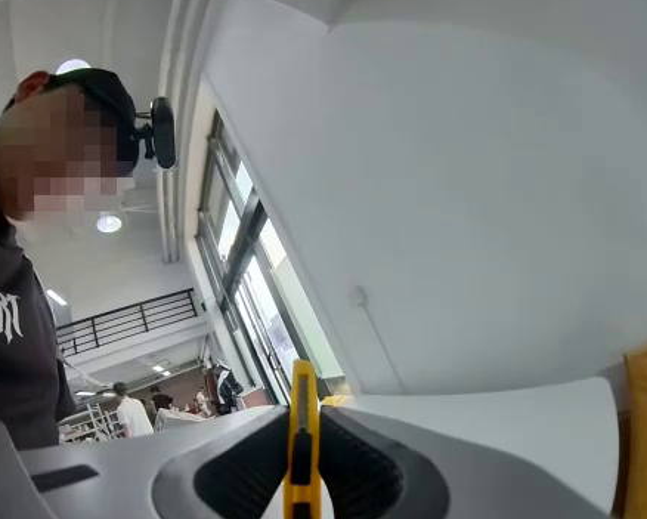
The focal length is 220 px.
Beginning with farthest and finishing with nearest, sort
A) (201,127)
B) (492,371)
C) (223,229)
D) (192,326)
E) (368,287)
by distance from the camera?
(192,326)
(223,229)
(201,127)
(368,287)
(492,371)

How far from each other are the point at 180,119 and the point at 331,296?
3158 mm

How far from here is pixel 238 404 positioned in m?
2.777

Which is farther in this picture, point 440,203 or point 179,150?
point 179,150

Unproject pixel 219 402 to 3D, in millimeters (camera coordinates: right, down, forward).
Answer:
(-1672, 2302, 2915)

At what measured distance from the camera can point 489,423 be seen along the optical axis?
0.415m

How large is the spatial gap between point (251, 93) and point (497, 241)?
1784mm

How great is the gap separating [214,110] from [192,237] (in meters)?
2.468

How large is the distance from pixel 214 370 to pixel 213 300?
126.6 cm

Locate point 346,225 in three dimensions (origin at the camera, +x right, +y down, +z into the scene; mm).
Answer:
(110, -163, 1074)

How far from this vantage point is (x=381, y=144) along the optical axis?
0.862 m

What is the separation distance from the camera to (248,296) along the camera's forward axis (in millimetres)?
2716

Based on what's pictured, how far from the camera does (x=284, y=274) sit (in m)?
2.148

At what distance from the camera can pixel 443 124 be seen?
26.58 inches

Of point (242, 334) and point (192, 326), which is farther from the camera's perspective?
point (192, 326)

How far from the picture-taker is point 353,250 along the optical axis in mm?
1070

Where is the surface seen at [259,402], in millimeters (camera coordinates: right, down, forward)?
(-909, 2064, 2730)

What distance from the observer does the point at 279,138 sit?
1.321 metres

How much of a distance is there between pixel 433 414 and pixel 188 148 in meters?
3.751

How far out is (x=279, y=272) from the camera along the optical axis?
2196 mm

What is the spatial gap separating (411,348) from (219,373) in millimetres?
3282

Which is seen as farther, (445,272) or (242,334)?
(242,334)

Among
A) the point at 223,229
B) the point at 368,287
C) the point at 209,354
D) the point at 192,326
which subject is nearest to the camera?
the point at 368,287
